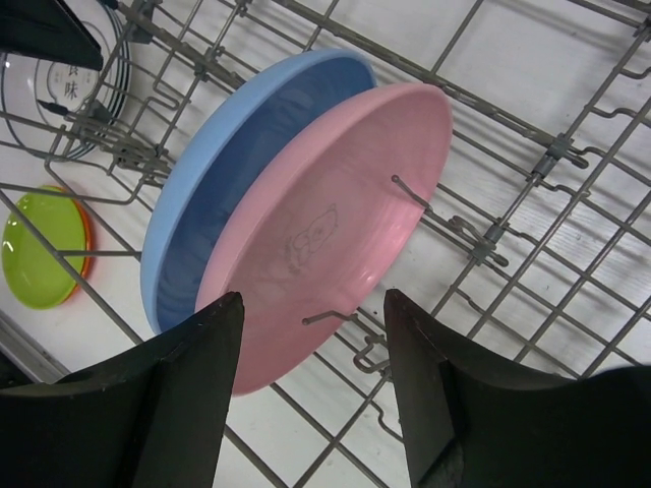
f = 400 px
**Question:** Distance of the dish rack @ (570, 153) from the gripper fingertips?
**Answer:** 25.2 cm

